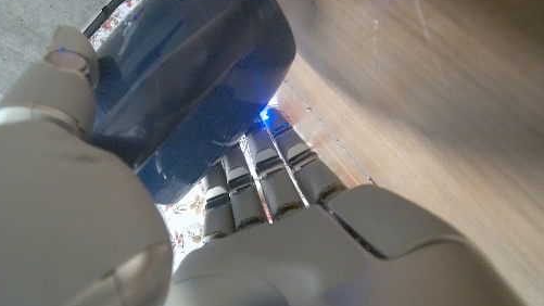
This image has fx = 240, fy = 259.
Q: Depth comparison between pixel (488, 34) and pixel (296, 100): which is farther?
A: Pixel (296, 100)
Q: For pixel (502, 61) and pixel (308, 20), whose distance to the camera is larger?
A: Pixel (308, 20)
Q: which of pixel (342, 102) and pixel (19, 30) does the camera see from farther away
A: Pixel (19, 30)
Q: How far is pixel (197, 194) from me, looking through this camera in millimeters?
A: 623 millimeters
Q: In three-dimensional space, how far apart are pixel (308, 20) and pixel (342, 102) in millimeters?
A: 70 millimeters
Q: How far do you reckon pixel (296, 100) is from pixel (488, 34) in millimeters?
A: 298 millimeters
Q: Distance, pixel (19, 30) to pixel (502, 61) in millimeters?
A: 1267 millimeters
